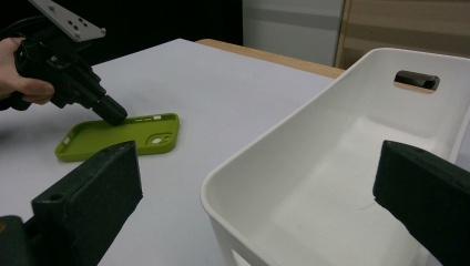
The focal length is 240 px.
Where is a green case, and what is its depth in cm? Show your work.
Position in the image: (149, 130)
Opposite edges: (60, 143), (177, 132)
Apparent size = sqrt((177 - 60)^2 + (143 - 132)^2) = 118 px
Physical size ≈ 15.7 cm
Depth = focal length * physical size / apparent size = 240 * 15.7 / 118 = 31.9 cm
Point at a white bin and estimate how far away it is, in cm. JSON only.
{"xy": [296, 213], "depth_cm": 21.5}
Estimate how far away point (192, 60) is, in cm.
56.3
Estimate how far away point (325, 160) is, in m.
0.26
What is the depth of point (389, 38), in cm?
122.5
